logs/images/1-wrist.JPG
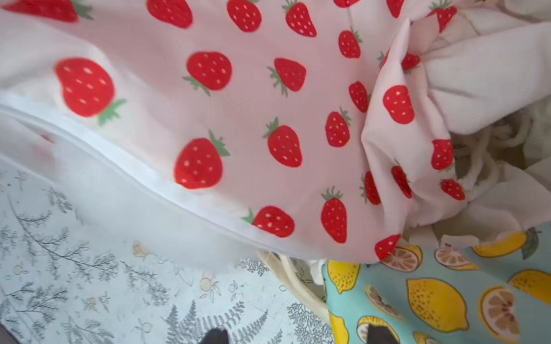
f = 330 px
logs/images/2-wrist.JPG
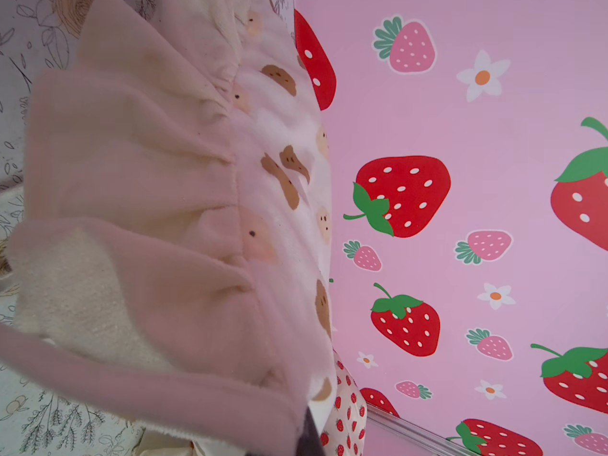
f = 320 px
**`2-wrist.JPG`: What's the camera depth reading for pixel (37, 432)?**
262 mm.

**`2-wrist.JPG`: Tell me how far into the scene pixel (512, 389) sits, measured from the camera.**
It's roughly 744 mm from the lens.

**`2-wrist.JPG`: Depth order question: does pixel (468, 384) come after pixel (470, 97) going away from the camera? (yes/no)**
yes

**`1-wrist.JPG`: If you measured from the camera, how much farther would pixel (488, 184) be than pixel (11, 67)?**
Pixel (488, 184) sits 96 mm further back.

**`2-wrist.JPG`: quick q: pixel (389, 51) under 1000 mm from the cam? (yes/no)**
yes

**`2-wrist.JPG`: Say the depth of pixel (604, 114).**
I'd estimate 446 mm.

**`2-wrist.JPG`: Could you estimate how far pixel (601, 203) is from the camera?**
499 mm from the camera.

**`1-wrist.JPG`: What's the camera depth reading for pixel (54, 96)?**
88 mm from the camera.

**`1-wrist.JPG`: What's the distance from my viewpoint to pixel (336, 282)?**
Looks like 159 mm.

